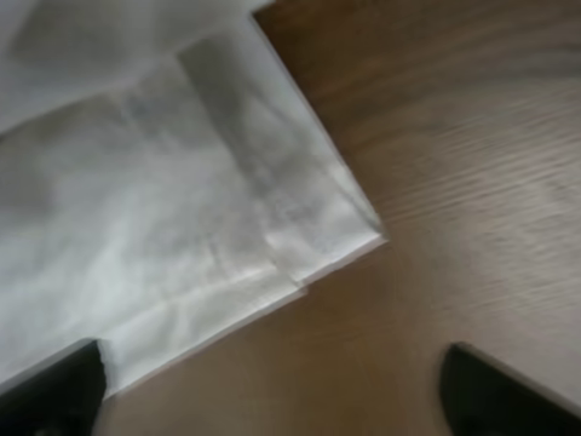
jaw tip to the white fabric near column 148, row 213 distance	8 cm
